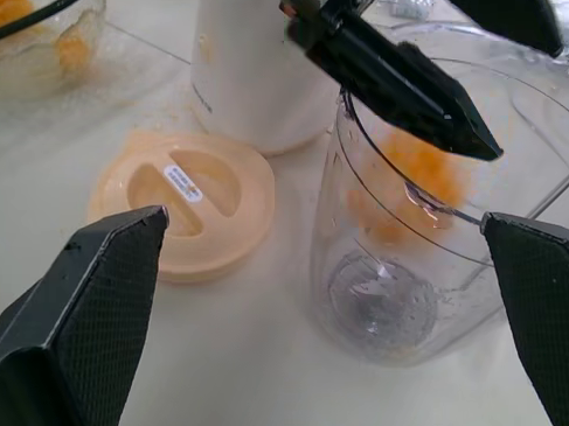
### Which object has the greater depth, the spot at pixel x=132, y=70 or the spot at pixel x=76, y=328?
The spot at pixel x=132, y=70

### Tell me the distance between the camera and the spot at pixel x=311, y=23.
143 millimeters

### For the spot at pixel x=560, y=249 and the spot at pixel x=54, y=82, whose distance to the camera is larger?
The spot at pixel x=54, y=82

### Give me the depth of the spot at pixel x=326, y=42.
147 millimeters

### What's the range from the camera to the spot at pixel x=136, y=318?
82 millimeters

